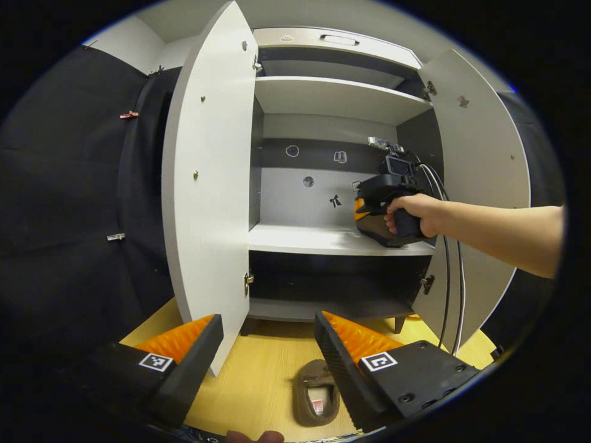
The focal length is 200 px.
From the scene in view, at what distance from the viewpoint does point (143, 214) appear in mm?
746

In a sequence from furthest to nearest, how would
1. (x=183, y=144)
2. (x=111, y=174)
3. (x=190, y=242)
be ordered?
(x=111, y=174)
(x=190, y=242)
(x=183, y=144)

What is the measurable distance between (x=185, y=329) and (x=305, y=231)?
478 mm

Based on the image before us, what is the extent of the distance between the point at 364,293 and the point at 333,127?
63.0cm

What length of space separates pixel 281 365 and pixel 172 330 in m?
0.412

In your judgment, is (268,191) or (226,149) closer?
(226,149)

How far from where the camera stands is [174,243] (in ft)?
0.486

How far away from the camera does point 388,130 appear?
2.028ft

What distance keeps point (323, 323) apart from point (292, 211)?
0.565 metres

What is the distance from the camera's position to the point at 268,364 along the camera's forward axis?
1.172 ft

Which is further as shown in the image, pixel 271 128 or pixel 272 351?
pixel 271 128

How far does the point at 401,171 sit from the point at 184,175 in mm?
358

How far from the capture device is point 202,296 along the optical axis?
196 millimetres

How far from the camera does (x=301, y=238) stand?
18.95 inches

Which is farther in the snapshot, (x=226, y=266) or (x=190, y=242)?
(x=226, y=266)

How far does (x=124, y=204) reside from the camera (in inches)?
26.73

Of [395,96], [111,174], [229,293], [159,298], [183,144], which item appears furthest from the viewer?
[159,298]

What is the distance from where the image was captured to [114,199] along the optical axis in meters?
0.625

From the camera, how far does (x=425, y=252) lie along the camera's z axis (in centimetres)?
40.7

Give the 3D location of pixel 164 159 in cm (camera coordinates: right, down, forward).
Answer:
(-10.9, -6.1, 13.3)

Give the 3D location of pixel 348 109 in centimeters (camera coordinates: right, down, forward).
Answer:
(18.7, -41.2, 53.4)

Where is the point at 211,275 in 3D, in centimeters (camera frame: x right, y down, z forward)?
(-10.4, 7.8, 22.3)

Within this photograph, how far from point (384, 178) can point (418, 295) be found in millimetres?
370
